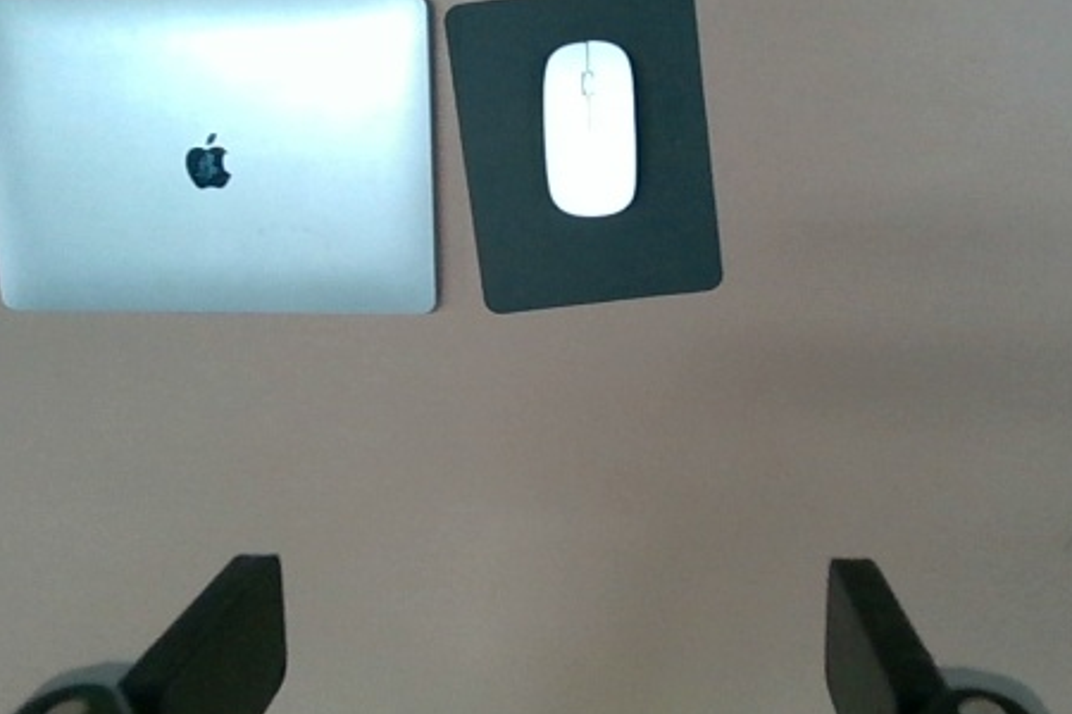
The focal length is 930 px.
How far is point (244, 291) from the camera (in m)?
0.634
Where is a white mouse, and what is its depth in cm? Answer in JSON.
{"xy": [587, 82], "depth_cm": 59.6}
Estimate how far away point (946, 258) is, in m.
0.628
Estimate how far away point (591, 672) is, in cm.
68.3
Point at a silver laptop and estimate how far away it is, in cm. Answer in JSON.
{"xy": [201, 151], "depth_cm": 61.7}
